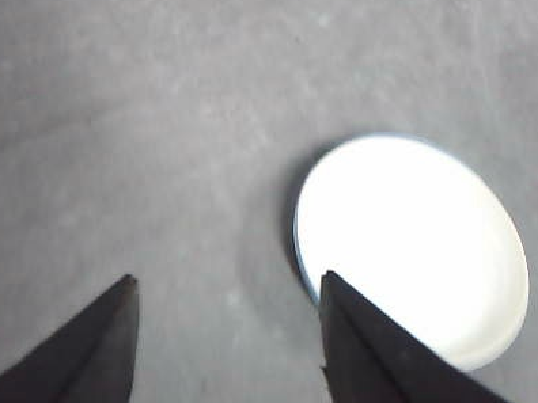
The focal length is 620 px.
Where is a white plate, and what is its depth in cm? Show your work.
Position in the image: (394, 216)
Edges: (302, 187), (528, 297)
Apparent span = √((528 − 302)² + (297 − 187)²) = 251 px
Physical span ≈ 20.6 cm
Depth = focal length × physical span ÷ apparent span = 620 × 20.6 ÷ 251 = 50.9 cm
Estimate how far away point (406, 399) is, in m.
0.077
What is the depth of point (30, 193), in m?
0.503
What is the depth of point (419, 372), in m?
0.083
